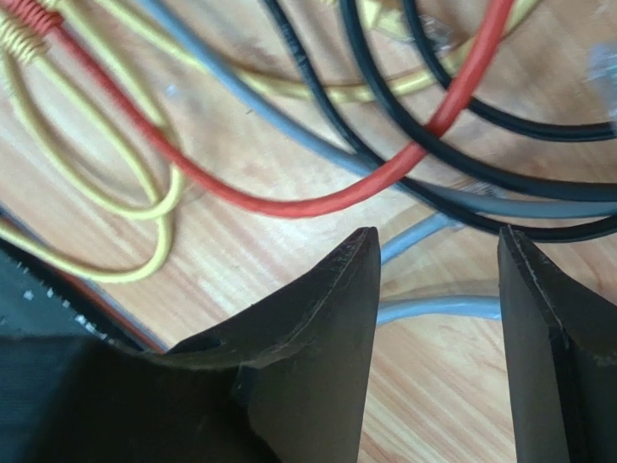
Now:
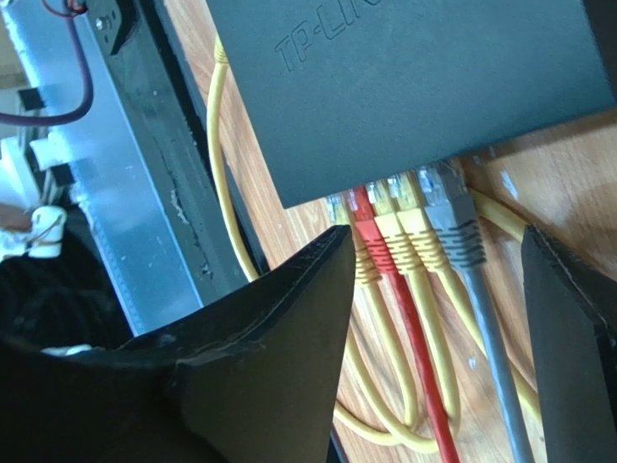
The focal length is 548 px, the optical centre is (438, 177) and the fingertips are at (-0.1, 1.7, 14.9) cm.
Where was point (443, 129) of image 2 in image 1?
out of view
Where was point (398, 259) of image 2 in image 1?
out of view
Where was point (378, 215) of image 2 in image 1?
out of view
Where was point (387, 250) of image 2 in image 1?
out of view
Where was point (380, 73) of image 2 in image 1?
out of view
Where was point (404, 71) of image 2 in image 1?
out of view
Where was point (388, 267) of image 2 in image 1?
[45, 21]
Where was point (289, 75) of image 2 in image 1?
out of view
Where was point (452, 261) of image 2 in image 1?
out of view
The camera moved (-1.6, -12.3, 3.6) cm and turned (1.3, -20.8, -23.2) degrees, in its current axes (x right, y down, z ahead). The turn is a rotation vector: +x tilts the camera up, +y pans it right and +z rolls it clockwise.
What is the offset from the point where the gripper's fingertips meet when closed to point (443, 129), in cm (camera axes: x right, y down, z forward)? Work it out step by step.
In image 1: out of view, so can't triangulate
Estimated depth ≈ 13.9 cm
Right of the camera = (x − centre x) × depth / focal length = (443 − 438) × 13.9 / 548 = 0.1 cm
Down from the camera = (y − centre y) × depth / focal length = (129 − 177) × 13.9 / 548 = -1.2 cm
Offset = (right, down, depth) − fingertips = (0.1, -1.2, 13.9) − (-0.1, 1.7, 14.9) = (0.2, -2.9, -1.0) cm
Between the fingers? no
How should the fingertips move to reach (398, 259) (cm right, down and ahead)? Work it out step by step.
In image 1: out of view, so can't triangulate
Estimated depth ≈ 18.8 cm
Right of the camera = (x − centre x) × depth / focal length = (398 − 438) × 18.8 / 548 = -1.4 cm
Down from the camera = (y − centre y) × depth / focal length = (259 − 177) × 18.8 / 548 = 2.8 cm
Offset = (right, down, depth) − fingertips = (-1.4, 2.8, 18.8) − (-0.1, 1.7, 14.9) = (-1.3, 1.1, 3.9) cm
Between the fingers? no
